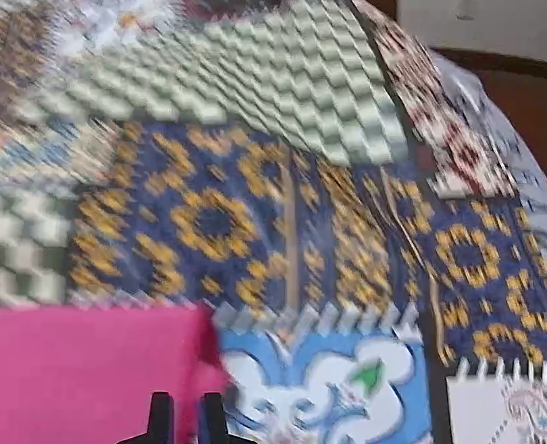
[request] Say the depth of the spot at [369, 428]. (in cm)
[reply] ~15.2cm
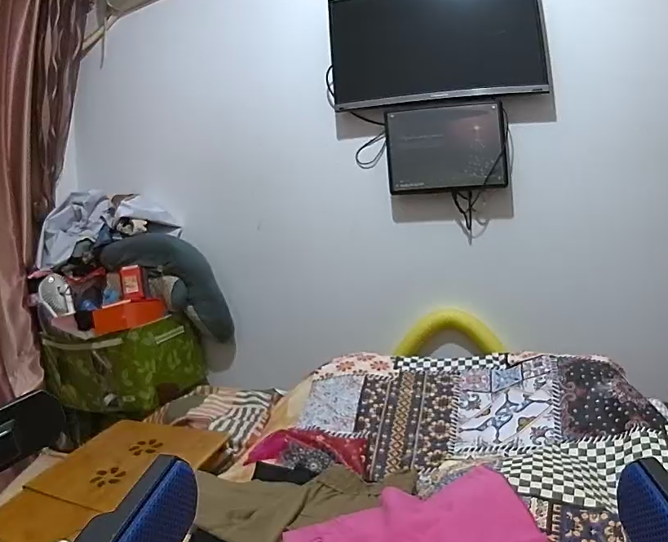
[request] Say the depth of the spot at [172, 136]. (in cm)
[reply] ~199.0cm
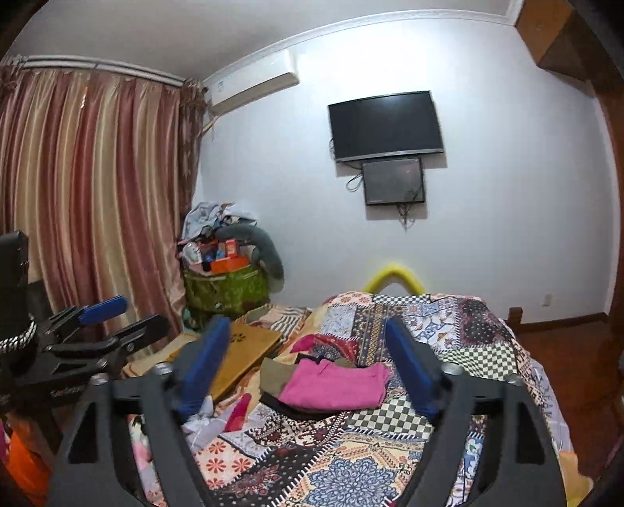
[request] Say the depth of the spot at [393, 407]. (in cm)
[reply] ~39.5cm
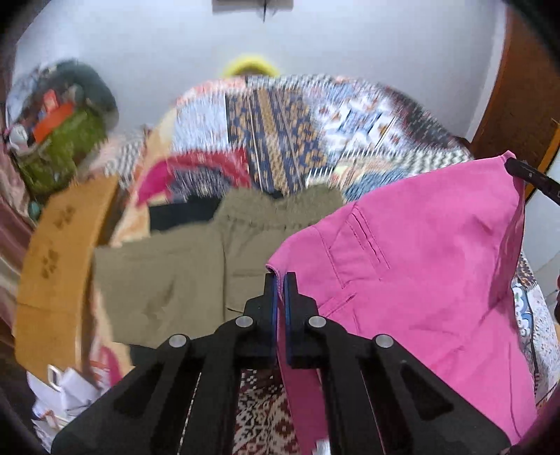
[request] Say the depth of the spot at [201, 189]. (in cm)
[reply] ~32.8cm
